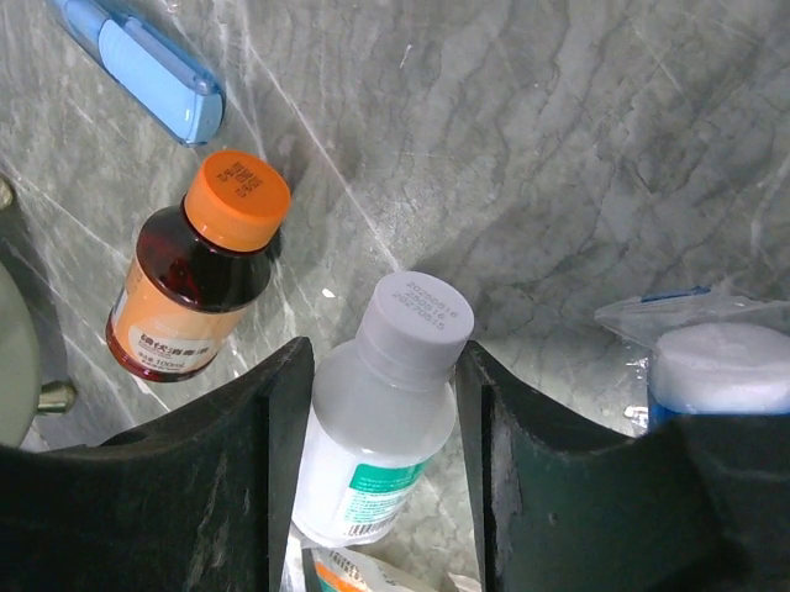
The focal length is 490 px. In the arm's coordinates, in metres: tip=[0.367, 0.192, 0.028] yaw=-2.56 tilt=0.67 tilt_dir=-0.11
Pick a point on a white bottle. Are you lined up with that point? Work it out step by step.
White bottle: at (385, 413)
Going straight down, the gripper lands at: (394, 347)
Gap right in the image ≈ 0.010 m
Gap up in the image ≈ -0.007 m
Image right, in the arm's axes = (cos(yaw), sin(yaw)) = (cos(-2.56), sin(-2.56)) = (-0.836, -0.549)
Image up, in the arm's axes = (-sin(yaw), cos(yaw)) = (0.549, -0.836)
Move = gap right · image right + gap up · image up = 0.010 · (-0.836, -0.549) + (-0.007) · (0.549, -0.836) = (-0.012, 0.000) m
Target = tip + move = (0.367, 0.192) + (-0.012, 0.000) = (0.355, 0.192) m
Distance to move = √((-0.012)² + 0.000²) = 0.012 m
Lined up (within 0.02 m)? 0.012 < 0.02, so yes
